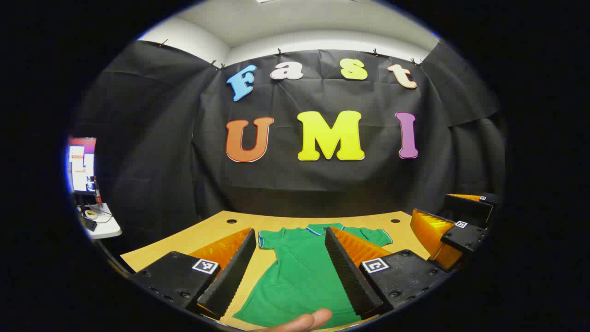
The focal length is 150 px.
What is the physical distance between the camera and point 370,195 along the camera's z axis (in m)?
0.672

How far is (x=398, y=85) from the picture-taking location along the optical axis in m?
0.622

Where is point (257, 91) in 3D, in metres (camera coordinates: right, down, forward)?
(-0.224, -0.574, 0.792)

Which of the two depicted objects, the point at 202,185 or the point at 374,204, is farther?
the point at 202,185

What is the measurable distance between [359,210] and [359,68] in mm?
1028

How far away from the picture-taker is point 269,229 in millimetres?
559

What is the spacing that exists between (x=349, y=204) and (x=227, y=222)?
0.599 m

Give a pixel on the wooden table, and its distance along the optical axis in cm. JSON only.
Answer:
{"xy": [207, 230], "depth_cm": 48.4}

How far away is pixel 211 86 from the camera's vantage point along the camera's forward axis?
822 mm

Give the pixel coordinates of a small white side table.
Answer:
[99,223]

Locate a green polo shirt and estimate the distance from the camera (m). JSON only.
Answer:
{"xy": [299, 272], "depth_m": 0.293}

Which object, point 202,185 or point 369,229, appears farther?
point 202,185

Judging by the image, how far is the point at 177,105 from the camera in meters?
0.647

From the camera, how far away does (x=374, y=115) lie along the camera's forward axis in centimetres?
66.2

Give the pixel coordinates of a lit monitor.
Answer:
[83,163]

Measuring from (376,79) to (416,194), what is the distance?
0.850 meters

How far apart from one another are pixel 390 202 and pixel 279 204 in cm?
59.9

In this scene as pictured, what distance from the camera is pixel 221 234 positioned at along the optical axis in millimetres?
477

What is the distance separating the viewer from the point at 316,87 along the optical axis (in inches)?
28.42

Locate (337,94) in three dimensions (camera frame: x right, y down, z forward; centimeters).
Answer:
(24.7, -48.6, 70.3)
